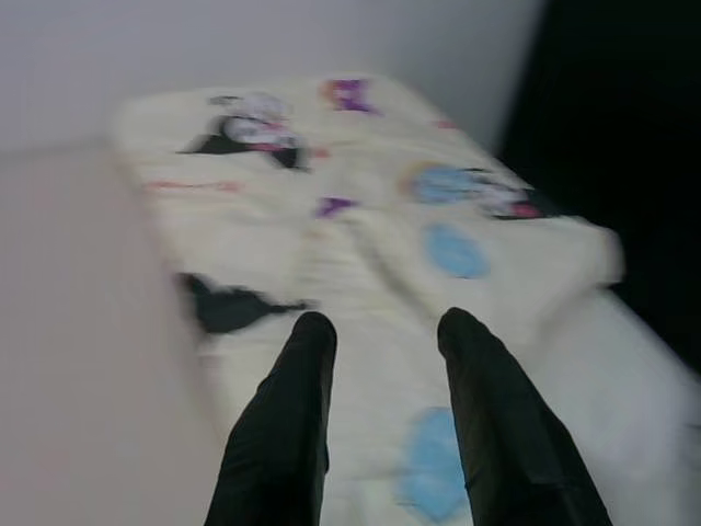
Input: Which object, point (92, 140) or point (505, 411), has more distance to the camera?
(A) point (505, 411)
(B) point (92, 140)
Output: B
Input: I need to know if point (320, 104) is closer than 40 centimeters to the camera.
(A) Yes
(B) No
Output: B
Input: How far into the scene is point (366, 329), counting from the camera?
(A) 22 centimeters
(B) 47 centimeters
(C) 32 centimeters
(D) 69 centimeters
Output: B
